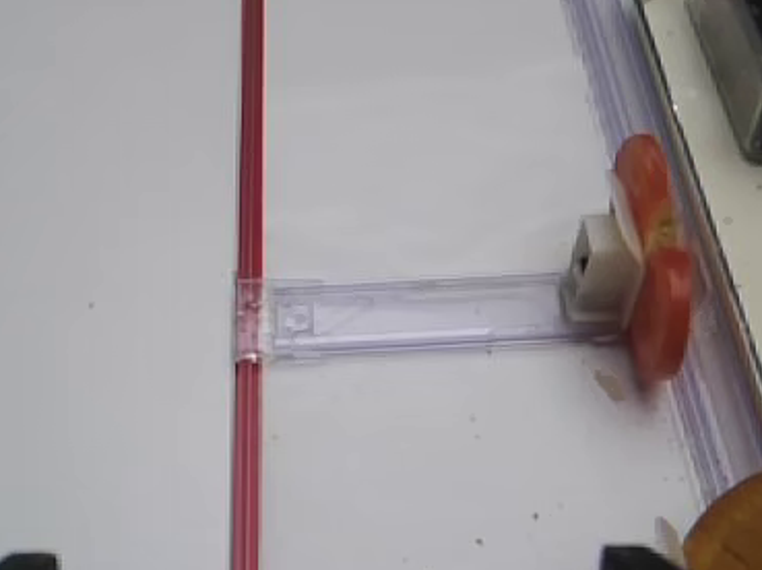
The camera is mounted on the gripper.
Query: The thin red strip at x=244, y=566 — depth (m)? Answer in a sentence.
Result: The thin red strip at x=244, y=566 lies at roughly 0.352 m from the camera.
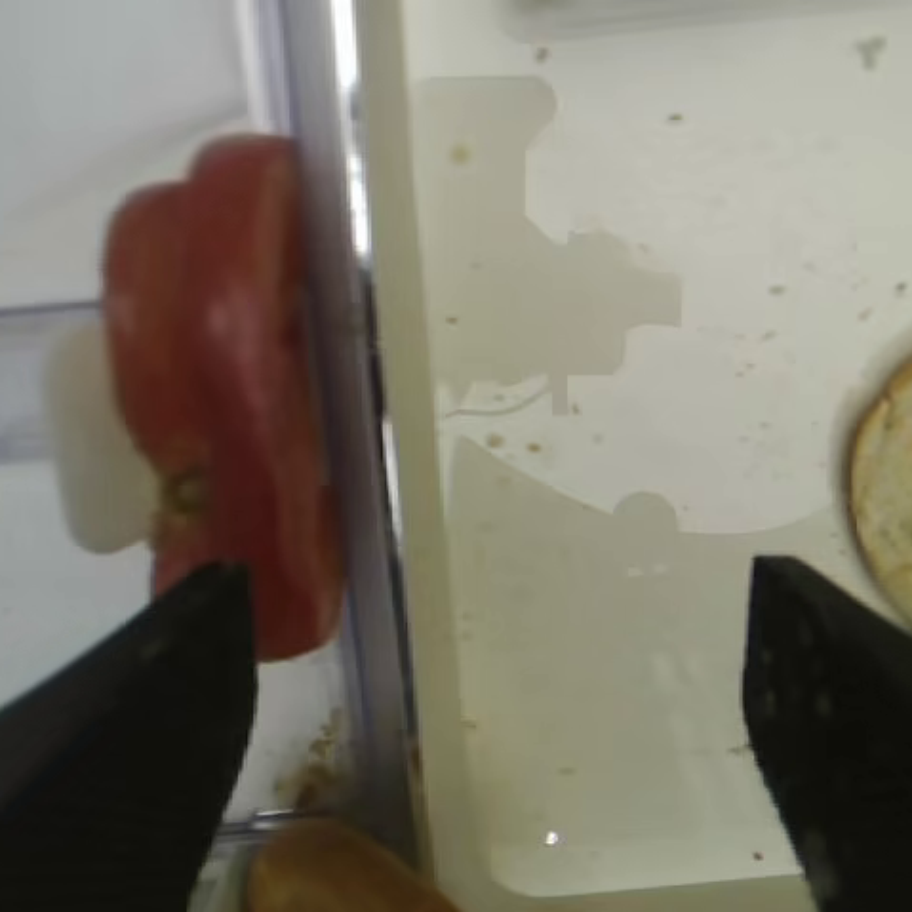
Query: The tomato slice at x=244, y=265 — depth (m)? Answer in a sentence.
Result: The tomato slice at x=244, y=265 lies at roughly 0.140 m from the camera.
